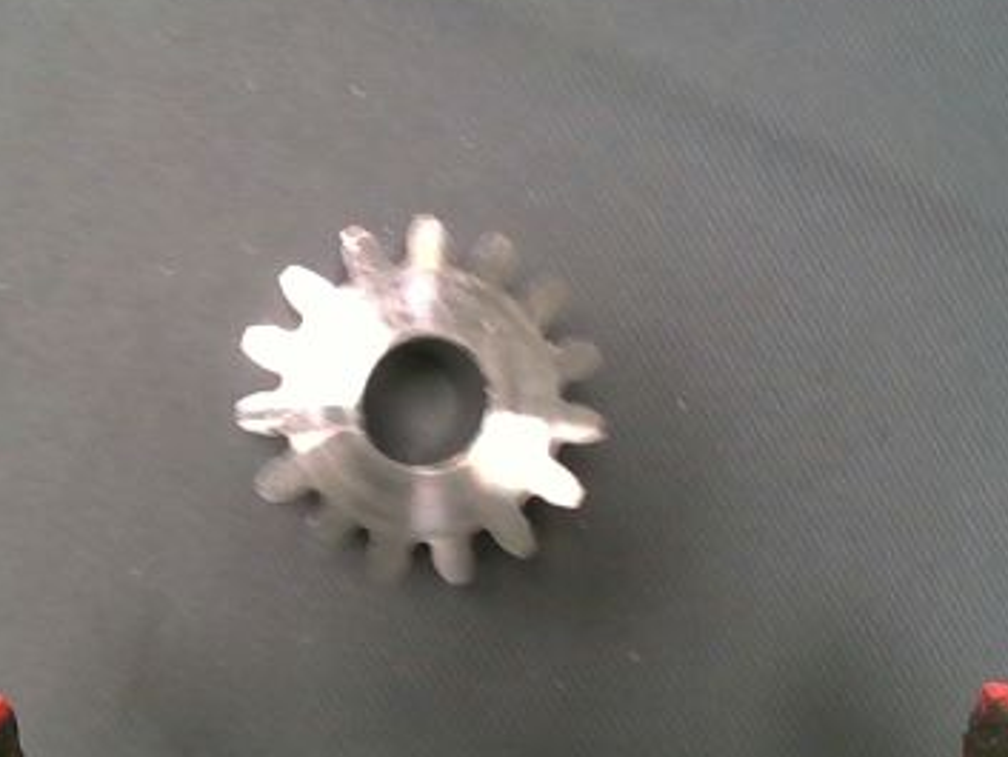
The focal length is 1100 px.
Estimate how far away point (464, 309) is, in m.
0.133
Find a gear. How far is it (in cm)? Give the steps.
Pixel: (429, 301)
Edge pixels: (328, 538), (515, 264)
Apparent size = √((515 - 328)² + (538 - 264)²) = 332 px
True size ≈ 4.4 cm
Depth = focal length × true size / apparent size = 1100 × 4.4 / 332 = 14.6 cm
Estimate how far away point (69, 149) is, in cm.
14.3
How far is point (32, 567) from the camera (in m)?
0.143
